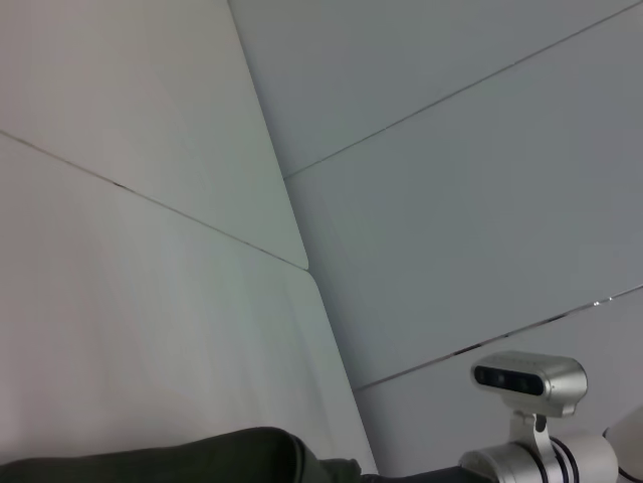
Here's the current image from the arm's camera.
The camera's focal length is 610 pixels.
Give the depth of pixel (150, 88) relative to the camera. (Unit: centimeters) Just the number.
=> 71.1
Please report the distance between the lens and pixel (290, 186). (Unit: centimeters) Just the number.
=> 106.5
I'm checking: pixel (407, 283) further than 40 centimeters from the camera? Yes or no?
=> Yes
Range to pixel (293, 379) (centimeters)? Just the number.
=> 74.7
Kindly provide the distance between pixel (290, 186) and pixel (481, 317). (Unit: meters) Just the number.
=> 0.390
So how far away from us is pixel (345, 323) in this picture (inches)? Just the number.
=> 38.5
